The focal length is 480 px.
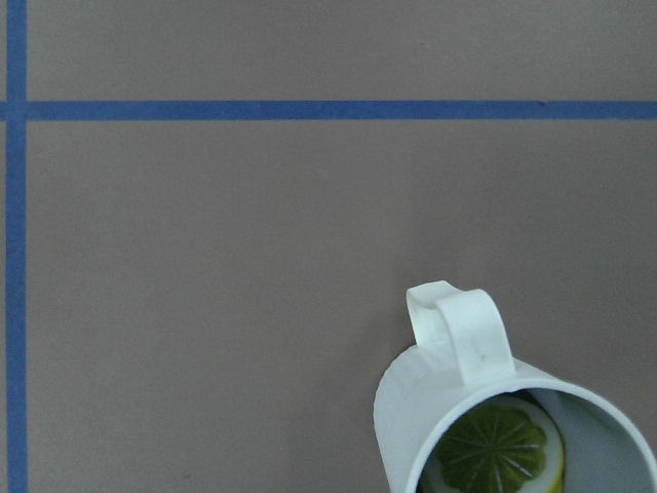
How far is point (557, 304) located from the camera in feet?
0.797

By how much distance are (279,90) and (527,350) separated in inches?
7.16

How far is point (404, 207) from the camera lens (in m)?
0.242

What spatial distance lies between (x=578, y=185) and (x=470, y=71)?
8.0 centimetres

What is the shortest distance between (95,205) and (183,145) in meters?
0.053

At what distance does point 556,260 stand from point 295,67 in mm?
165

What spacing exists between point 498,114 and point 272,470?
21.3 cm

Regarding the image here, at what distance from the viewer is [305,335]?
24.0cm

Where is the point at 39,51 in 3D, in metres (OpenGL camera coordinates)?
(-0.146, 0.099, -0.239)

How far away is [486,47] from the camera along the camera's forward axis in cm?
24.5

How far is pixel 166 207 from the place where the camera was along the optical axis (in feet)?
0.787

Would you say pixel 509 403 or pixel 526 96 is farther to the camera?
pixel 526 96

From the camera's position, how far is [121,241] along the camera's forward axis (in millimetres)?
239

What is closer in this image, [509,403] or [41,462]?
[509,403]

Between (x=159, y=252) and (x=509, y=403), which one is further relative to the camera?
(x=159, y=252)

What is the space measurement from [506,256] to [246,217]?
133mm

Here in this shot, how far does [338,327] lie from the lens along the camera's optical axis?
0.241m

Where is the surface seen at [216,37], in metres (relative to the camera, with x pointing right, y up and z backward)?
(-0.057, 0.107, -0.241)

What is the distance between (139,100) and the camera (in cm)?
24.0

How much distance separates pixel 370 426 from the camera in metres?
0.240

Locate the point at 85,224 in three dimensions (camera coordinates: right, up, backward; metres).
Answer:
(-0.122, 0.012, -0.239)
